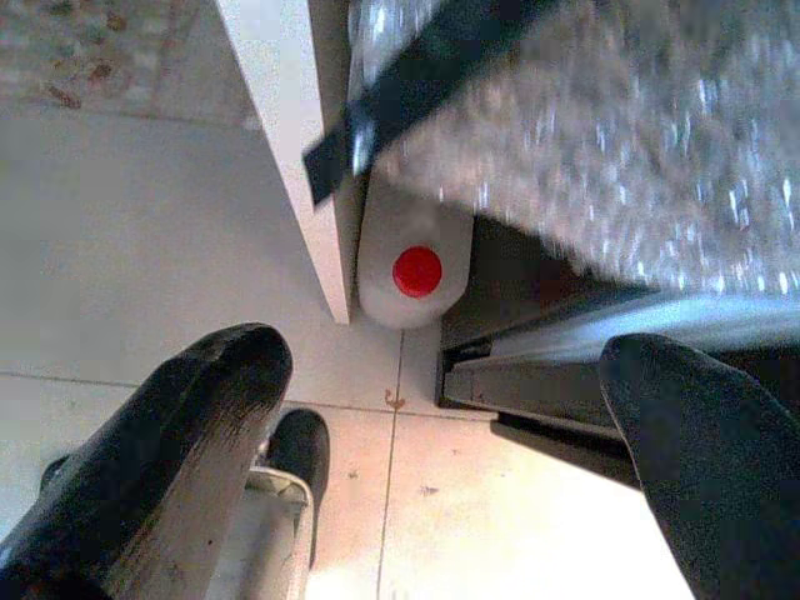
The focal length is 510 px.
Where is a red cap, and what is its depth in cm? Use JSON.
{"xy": [415, 269], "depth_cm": 47.1}
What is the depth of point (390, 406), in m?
0.66
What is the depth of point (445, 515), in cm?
64.3
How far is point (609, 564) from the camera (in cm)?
64.8
